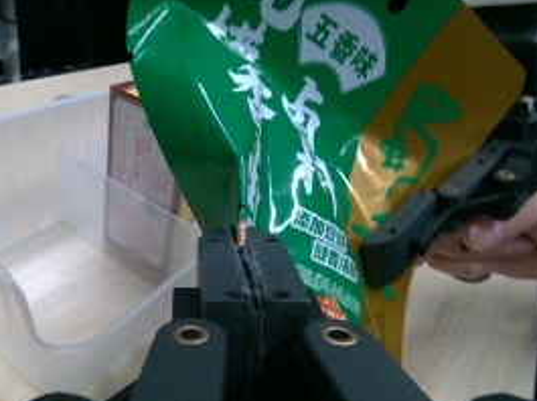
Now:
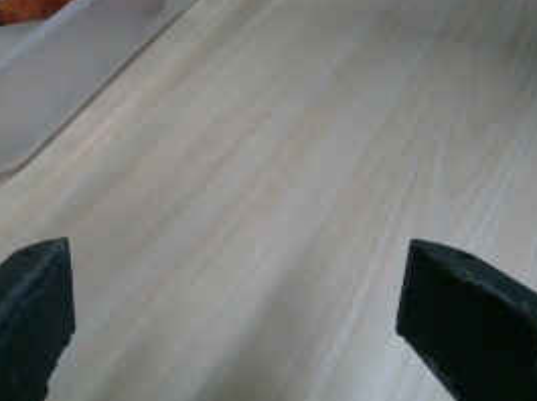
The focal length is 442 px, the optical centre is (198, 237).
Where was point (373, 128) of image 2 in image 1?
hidden
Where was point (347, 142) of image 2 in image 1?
hidden
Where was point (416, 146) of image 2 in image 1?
hidden
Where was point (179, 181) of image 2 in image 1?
out of view
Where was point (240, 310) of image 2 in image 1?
out of view
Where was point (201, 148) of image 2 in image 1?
hidden
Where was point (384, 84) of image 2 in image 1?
hidden
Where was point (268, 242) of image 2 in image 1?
out of view
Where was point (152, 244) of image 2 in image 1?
out of view
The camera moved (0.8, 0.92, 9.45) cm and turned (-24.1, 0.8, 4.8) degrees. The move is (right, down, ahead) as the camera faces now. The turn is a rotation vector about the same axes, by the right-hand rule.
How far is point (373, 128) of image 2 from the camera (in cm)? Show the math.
Same point in image 1: hidden, so can't triangulate
Depth ≈ 18.9 cm
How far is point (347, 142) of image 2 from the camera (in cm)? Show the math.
Same point in image 1: hidden, so can't triangulate
Depth ≈ 18.3 cm
